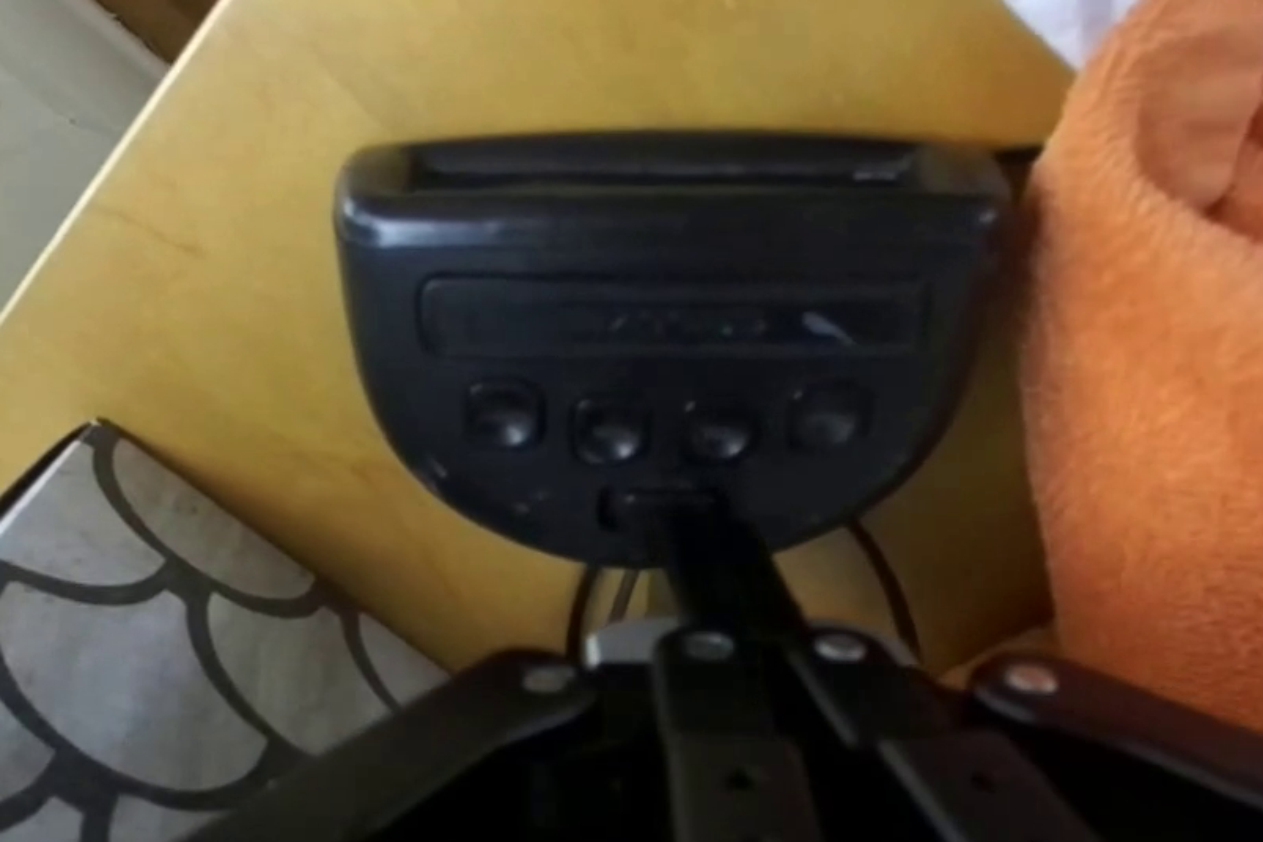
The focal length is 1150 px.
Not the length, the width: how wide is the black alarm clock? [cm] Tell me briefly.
Looks like 5.3 cm.
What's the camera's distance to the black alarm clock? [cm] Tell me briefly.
15.3 cm, roughly.
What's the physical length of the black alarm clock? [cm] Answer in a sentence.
I'd put the black alarm clock at 8.5 cm.
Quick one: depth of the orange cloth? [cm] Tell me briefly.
Depth: 15.3 cm.
